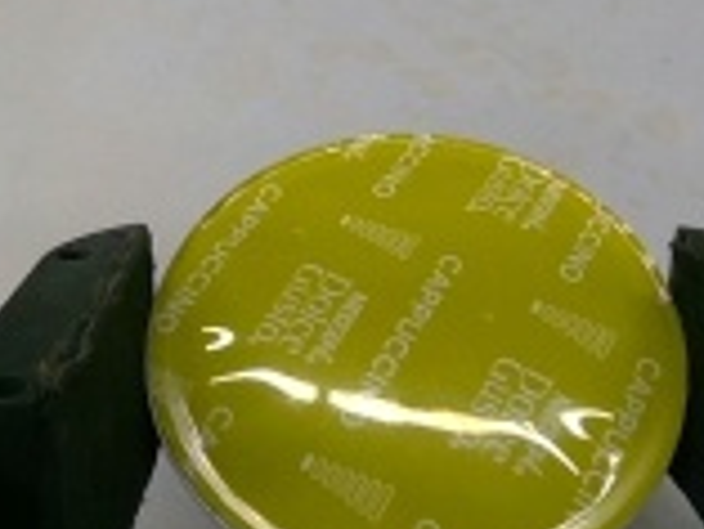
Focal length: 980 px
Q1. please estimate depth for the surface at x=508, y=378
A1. 87mm

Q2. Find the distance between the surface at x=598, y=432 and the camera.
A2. 85mm

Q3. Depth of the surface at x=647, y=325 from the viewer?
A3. 91mm

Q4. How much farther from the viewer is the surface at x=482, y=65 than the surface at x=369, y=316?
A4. 82mm

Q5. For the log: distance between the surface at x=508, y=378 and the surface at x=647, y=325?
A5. 15mm

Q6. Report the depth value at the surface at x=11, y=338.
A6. 77mm

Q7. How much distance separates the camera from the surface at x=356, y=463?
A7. 83mm

